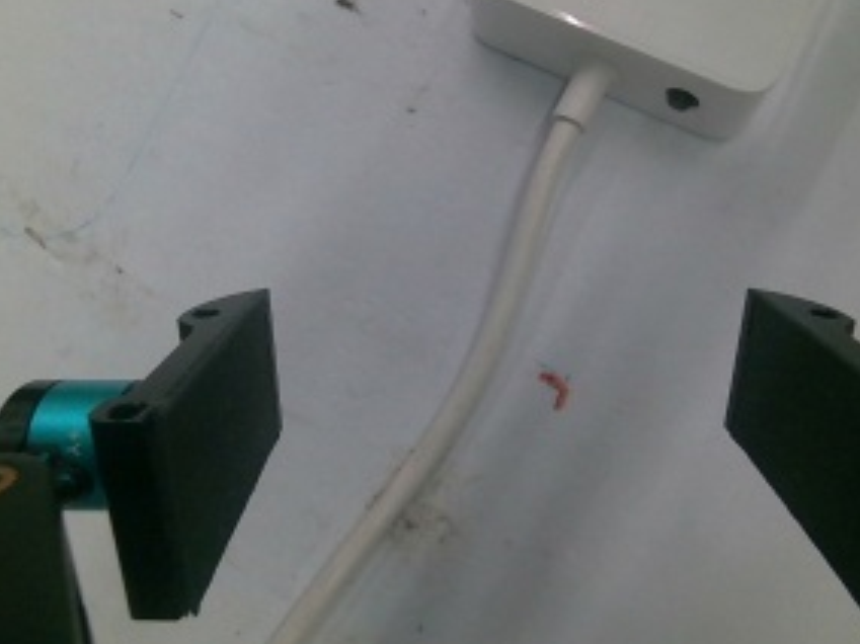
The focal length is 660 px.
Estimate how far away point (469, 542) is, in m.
0.183
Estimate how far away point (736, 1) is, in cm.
15.9
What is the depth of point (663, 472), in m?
0.177
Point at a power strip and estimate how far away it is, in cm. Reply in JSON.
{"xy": [700, 25], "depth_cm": 16.0}
